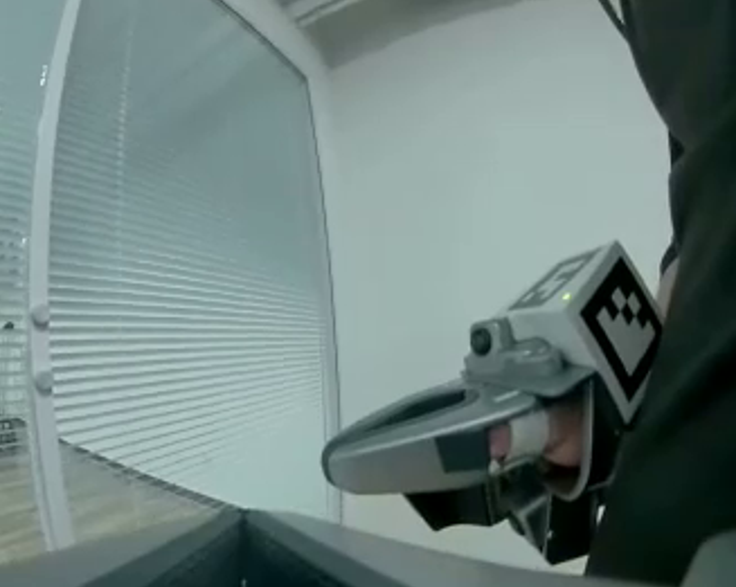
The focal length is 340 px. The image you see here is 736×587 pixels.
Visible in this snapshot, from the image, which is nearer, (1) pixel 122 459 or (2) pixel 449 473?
(2) pixel 449 473

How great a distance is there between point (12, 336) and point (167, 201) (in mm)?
402

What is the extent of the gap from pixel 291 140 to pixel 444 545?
4.533 ft

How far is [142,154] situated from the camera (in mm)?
543

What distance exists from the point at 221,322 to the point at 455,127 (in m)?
1.024

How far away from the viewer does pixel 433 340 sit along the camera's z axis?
3.525 ft

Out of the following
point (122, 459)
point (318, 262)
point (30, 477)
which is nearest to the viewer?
point (30, 477)

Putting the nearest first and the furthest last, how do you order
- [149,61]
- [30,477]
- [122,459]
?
[30,477] < [122,459] < [149,61]

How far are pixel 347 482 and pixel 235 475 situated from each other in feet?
2.019

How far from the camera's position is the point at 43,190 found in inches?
13.08

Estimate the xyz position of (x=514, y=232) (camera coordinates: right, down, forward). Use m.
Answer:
(0.449, -0.189, 1.086)

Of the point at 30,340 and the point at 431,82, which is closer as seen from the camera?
the point at 30,340

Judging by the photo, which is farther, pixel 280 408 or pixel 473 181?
pixel 473 181

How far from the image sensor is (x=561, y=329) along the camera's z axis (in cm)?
17.3

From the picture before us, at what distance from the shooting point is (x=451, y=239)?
1.129m

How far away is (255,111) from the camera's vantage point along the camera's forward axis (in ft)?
2.978

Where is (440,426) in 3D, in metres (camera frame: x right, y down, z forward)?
(0.036, 0.060, 0.156)

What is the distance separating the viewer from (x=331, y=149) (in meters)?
1.275

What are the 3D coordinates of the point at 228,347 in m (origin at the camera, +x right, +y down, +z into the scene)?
(-0.293, 0.112, 0.675)

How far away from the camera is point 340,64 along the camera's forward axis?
4.441 feet

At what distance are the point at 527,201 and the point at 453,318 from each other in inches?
17.01

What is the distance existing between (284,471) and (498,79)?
144.6cm

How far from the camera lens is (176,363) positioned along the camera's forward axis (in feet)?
1.786
